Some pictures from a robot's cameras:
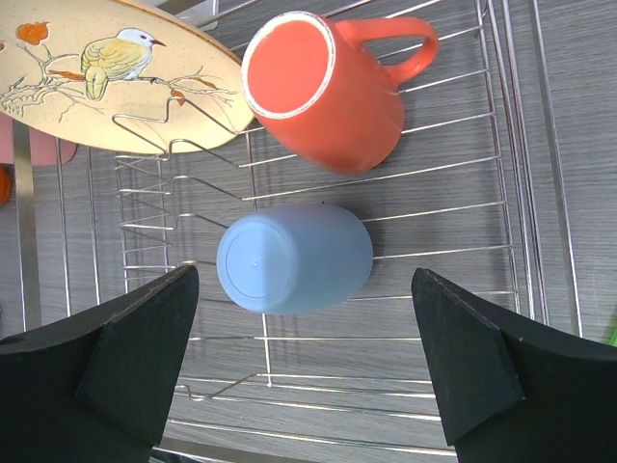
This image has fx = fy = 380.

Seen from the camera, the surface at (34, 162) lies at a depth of 431 mm.
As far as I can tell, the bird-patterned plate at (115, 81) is 279 mm from the camera.
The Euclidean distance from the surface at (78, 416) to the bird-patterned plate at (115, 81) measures 271 mm.
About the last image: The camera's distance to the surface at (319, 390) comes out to 327 mm.
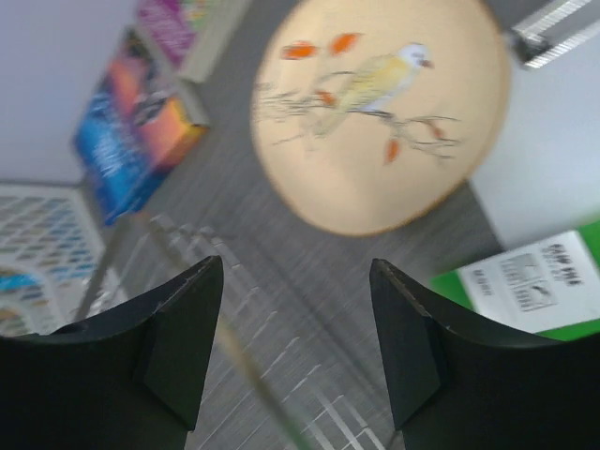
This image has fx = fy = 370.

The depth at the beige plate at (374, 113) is 288 mm.
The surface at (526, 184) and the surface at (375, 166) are 104 mm apart.
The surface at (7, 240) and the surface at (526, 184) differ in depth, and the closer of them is the surface at (526, 184).
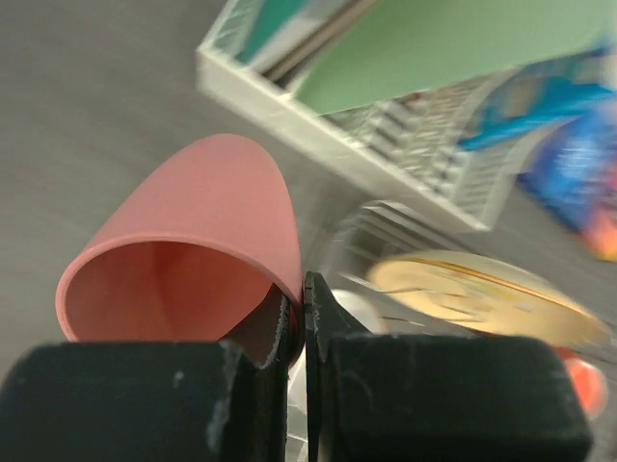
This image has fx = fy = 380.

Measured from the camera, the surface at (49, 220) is 356 mm away.
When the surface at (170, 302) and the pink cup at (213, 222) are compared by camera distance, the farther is the surface at (170, 302).
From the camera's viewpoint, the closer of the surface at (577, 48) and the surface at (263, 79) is the surface at (577, 48).
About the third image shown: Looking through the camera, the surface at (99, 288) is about 131 mm away.
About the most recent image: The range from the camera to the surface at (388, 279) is 372 mm.
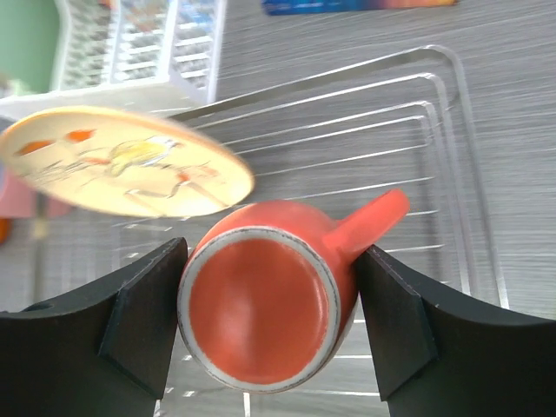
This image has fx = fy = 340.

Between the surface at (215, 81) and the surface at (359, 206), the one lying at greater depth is the surface at (215, 81).
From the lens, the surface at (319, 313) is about 111 mm away.
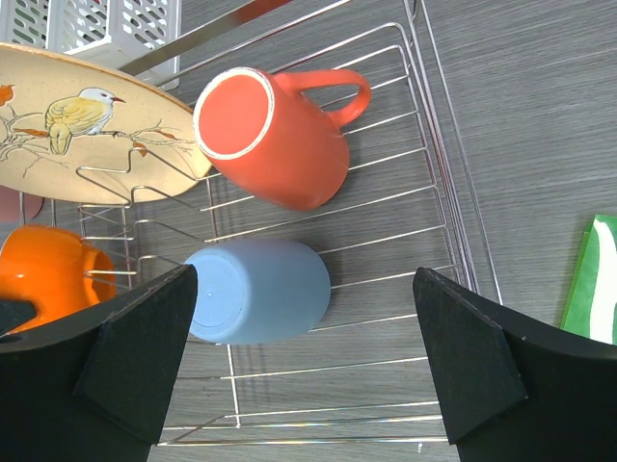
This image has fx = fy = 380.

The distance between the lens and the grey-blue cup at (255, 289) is 204 mm.
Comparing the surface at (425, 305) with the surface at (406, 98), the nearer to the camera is the surface at (425, 305).
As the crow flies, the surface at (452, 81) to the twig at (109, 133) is 277 mm.
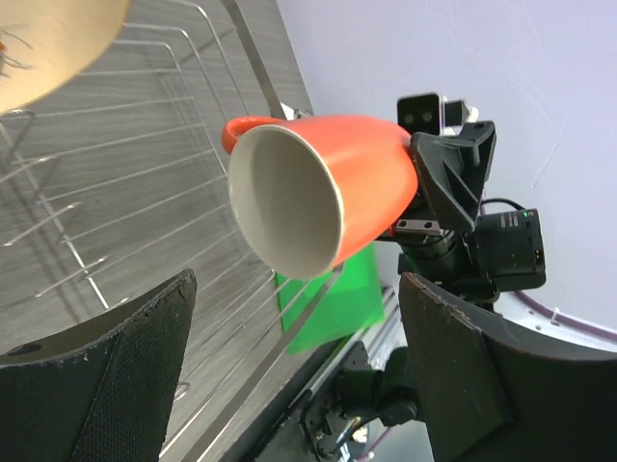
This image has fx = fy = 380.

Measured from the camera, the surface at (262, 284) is 465 mm away.
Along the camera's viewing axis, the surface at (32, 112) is 289 mm out.
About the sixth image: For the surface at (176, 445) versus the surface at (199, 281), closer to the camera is the surface at (176, 445).
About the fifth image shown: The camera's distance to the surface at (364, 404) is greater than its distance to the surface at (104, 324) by 215 mm.
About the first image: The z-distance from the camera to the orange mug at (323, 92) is 187 mm.
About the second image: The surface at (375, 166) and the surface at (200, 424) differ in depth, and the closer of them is the surface at (375, 166).
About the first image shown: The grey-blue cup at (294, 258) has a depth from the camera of 191 mm.
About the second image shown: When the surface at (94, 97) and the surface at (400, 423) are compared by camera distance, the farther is the surface at (94, 97).
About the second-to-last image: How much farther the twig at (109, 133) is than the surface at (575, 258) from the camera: 41 mm.
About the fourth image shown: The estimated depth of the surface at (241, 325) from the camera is 115 mm.
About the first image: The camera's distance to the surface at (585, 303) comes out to 247 mm.
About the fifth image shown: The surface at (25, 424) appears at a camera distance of 64 mm.
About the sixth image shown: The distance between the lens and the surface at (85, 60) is 247 mm.
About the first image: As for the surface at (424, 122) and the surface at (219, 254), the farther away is the surface at (424, 122).
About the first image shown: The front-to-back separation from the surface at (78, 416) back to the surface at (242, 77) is 132 mm.
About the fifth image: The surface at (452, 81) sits 301 mm from the camera.
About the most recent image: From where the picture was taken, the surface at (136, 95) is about 374 mm away.
